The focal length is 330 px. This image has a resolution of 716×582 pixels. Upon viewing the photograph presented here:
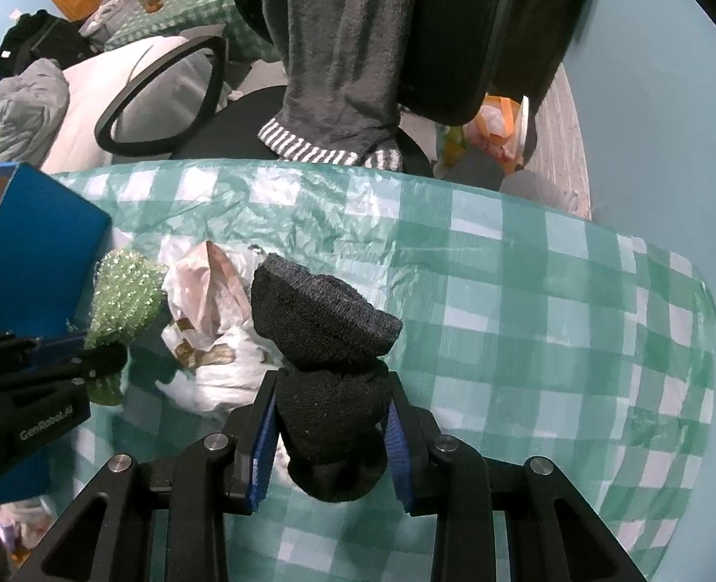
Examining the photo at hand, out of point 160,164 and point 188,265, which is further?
point 160,164

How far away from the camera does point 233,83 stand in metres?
1.127

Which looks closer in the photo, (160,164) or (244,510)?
(244,510)

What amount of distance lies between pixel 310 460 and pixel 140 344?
0.570 feet

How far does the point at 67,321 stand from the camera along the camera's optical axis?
0.660 feet

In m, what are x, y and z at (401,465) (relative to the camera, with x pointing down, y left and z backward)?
(0.045, -0.012, -0.076)

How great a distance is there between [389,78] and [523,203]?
27.2cm

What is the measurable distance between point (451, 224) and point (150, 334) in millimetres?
219

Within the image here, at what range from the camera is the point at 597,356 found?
17.1 cm

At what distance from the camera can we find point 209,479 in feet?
0.193

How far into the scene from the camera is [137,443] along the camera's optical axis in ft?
0.589

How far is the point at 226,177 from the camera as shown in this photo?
22.1 cm

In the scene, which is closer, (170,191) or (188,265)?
(188,265)

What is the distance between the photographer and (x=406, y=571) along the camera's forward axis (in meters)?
0.149

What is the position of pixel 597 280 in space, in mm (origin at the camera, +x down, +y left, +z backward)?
(-8, -168, -183)

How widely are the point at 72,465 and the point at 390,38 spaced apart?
22.42 inches

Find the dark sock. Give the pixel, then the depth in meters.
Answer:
[325, 360], 0.092 meters

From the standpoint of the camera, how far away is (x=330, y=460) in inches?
3.86
